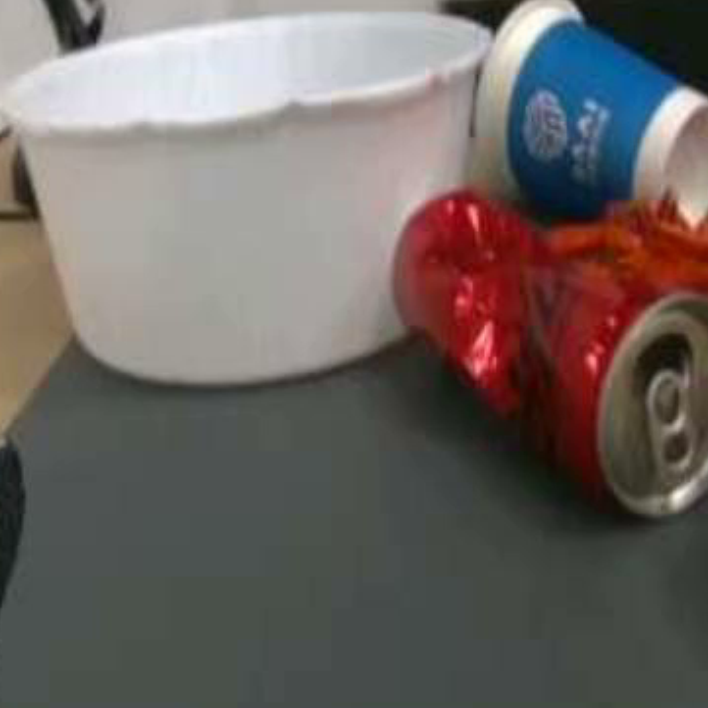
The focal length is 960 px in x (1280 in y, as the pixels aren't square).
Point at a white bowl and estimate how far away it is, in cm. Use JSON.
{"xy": [230, 171], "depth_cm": 35.3}
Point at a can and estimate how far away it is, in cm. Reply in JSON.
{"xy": [616, 373], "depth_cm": 27.7}
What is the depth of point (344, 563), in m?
0.289
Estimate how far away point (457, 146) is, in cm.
40.2
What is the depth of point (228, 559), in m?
0.298
